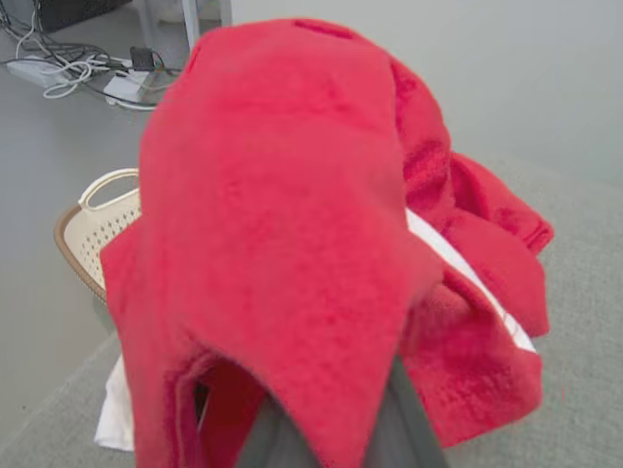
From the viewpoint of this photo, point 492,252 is 16 centimeters away.
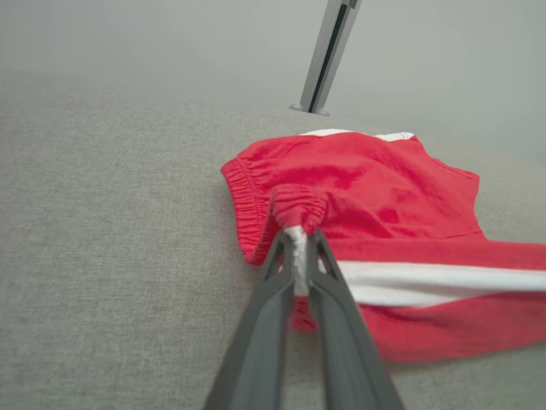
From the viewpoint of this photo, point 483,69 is 67 centimeters away.
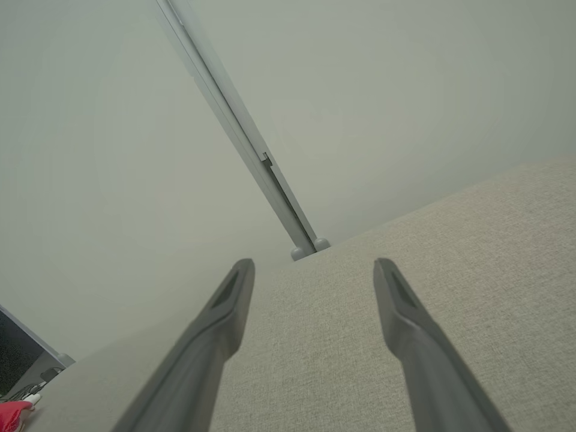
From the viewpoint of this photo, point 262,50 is 63 centimeters away.
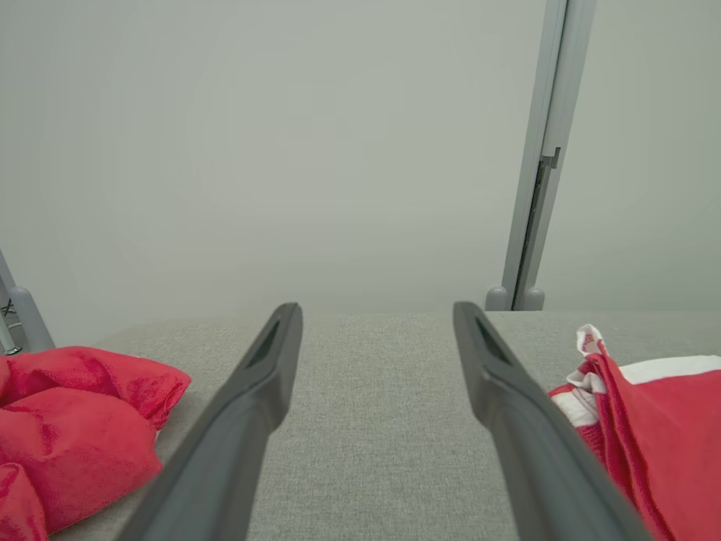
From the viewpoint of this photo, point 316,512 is 21 centimeters away.
